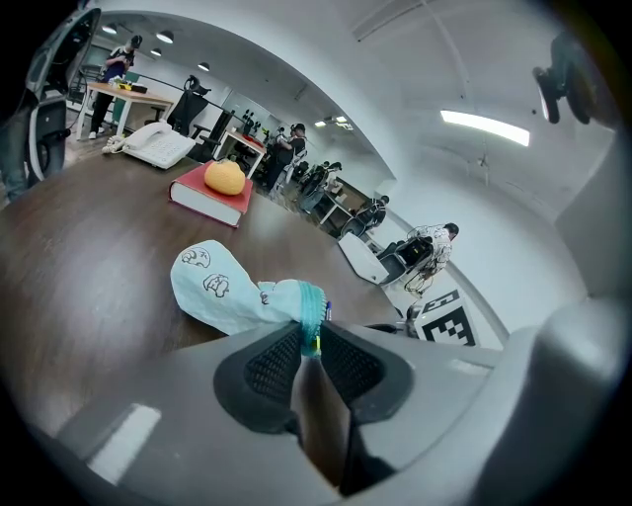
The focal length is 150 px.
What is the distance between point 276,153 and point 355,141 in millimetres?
3044

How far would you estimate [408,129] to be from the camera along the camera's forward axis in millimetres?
2330

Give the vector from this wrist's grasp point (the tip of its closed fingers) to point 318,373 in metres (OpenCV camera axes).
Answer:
(0.001, 0.142, 0.087)

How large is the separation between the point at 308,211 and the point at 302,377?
4115 millimetres

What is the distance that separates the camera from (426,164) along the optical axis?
2648 mm

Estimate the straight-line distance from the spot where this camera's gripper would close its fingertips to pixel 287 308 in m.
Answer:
0.030

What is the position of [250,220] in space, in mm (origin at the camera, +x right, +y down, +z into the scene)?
(-179, -85, 406)

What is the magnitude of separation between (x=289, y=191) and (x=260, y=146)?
6.757 feet

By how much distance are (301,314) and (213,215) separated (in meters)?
0.321

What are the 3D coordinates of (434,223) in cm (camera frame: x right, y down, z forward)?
(234.9, -51.0, 237.1)

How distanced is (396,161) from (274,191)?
296.0 centimetres

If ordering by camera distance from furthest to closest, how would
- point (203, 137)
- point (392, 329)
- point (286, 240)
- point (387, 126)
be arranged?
point (387, 126) > point (203, 137) > point (286, 240) > point (392, 329)

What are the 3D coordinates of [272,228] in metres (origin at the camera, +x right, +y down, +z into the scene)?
(-0.127, -0.068, 0.454)

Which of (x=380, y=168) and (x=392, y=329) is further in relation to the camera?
(x=380, y=168)

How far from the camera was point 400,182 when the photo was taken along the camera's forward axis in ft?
10.106

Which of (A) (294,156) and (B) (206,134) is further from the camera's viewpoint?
(A) (294,156)

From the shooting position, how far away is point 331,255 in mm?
618

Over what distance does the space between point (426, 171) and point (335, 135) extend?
364.4 cm

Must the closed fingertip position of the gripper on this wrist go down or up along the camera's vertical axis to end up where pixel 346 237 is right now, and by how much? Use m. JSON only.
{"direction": "up", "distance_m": 0.123}

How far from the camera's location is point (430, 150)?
2521 mm

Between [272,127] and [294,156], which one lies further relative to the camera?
[272,127]

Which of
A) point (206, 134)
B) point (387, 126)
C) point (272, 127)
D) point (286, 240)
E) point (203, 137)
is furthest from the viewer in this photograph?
point (272, 127)

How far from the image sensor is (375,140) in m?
2.420

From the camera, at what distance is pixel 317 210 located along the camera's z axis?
4.542 metres

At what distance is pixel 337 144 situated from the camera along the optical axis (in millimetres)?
4877

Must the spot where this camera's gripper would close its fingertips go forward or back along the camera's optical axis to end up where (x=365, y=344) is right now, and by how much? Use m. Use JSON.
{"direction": "back", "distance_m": 0.041}

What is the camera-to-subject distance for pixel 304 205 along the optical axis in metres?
4.094
